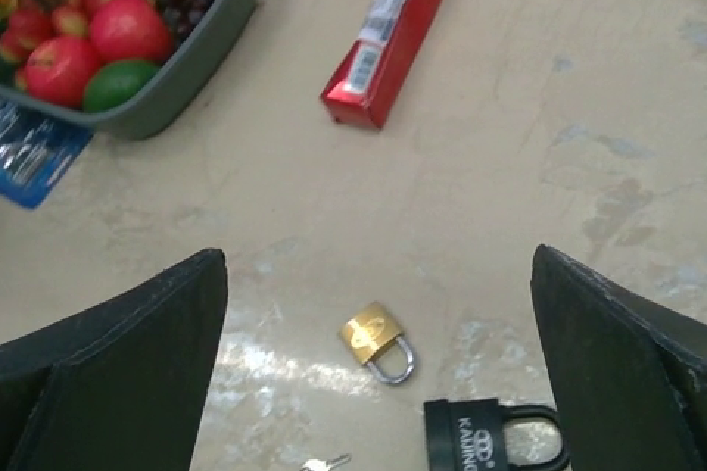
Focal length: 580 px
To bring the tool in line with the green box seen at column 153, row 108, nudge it left.
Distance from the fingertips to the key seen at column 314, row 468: 291 millimeters.
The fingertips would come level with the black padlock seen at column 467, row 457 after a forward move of 15 millimeters.
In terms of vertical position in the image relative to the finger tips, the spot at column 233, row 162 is further up.
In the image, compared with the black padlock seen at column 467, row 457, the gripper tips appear higher.
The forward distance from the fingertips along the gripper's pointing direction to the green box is 314 millimeters.
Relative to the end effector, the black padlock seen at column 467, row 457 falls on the right.
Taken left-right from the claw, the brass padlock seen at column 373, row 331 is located 5 millimeters to the left.
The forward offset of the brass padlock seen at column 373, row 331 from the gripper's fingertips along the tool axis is 102 millimeters.
